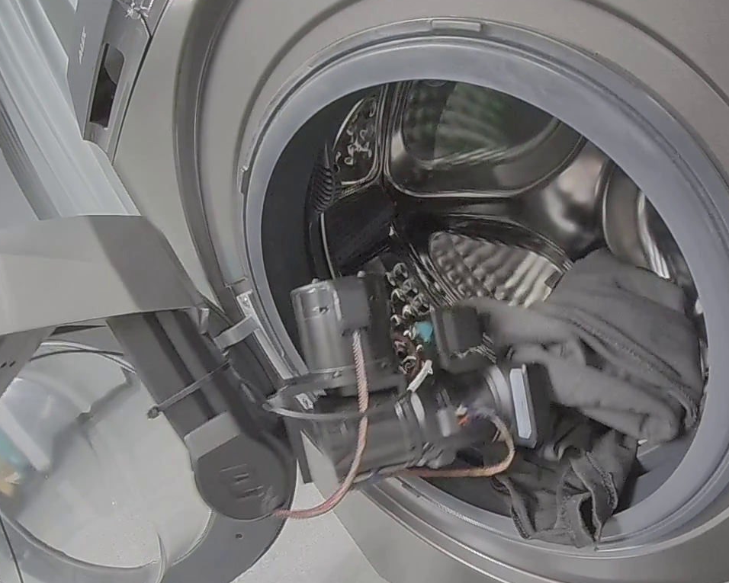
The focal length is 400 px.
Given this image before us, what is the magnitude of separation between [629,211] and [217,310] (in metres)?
0.392

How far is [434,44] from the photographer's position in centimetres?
13.7

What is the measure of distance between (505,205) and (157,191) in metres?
0.357

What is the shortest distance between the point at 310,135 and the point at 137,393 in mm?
268

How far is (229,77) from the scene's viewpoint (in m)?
0.217

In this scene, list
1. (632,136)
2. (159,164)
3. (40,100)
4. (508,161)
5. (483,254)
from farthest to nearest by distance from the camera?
(40,100), (483,254), (508,161), (159,164), (632,136)

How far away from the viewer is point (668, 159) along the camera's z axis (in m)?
0.105

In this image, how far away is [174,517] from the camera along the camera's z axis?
1.151ft

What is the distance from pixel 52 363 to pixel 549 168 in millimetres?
514

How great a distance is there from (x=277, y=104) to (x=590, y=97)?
0.143m

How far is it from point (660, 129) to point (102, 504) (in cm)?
52.5

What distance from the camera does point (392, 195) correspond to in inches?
21.91

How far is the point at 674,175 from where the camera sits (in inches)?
4.14

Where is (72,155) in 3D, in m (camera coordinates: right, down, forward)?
(-1.242, -0.667, 1.501)

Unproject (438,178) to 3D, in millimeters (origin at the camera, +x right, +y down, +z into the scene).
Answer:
(92, -143, 504)

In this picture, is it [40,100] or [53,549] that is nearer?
[53,549]

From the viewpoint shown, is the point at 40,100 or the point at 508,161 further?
the point at 40,100

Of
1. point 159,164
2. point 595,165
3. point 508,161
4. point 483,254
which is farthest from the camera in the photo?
point 483,254

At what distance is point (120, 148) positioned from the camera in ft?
1.118

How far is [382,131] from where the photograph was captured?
0.516 m

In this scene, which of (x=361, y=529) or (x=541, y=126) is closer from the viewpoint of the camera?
(x=541, y=126)

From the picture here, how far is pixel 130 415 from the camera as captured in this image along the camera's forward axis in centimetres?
32.4

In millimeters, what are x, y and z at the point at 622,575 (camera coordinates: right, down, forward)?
(173, 170, 184)
